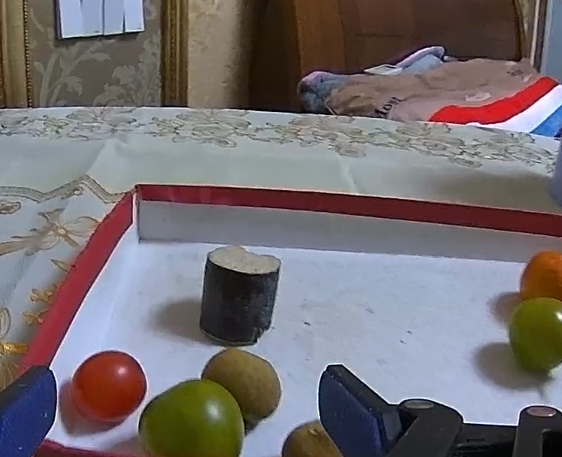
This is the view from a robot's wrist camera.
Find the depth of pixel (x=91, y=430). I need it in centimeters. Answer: About 18.6cm.
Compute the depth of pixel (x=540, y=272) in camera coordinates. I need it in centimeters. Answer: About 27.5cm.
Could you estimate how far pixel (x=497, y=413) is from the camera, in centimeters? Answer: About 21.8cm.
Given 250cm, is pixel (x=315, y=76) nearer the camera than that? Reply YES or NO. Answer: YES.
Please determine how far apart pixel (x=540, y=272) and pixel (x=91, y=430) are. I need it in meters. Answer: About 0.229m.
